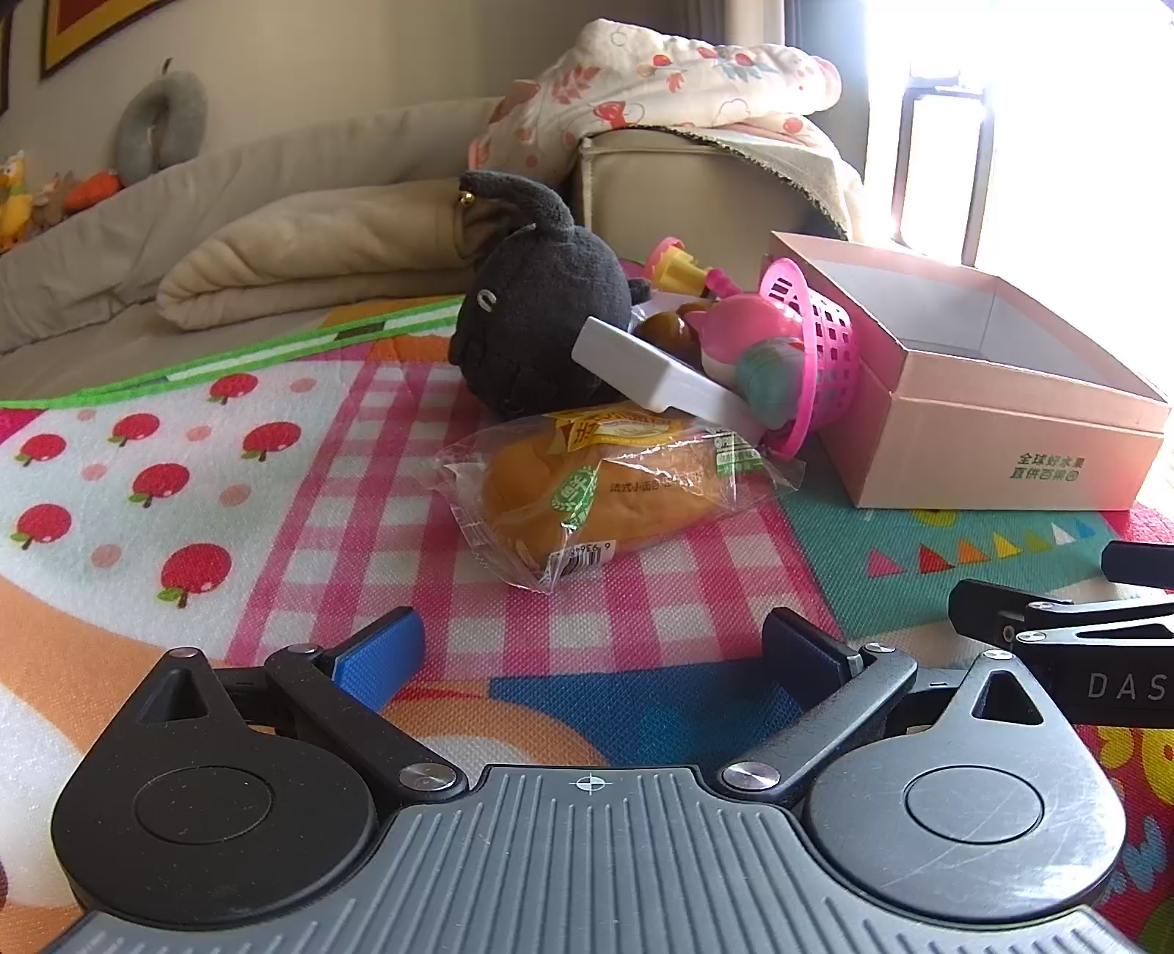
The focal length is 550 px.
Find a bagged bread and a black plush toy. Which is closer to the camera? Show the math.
Bagged bread: pixel (556, 494), depth ≈ 15.2 cm
Black plush toy: pixel (532, 296), depth ≈ 20.3 cm
Depths: 15.2 < 20.3
Closer: bagged bread
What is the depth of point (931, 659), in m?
0.137
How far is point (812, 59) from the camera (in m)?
0.407
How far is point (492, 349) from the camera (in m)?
0.212
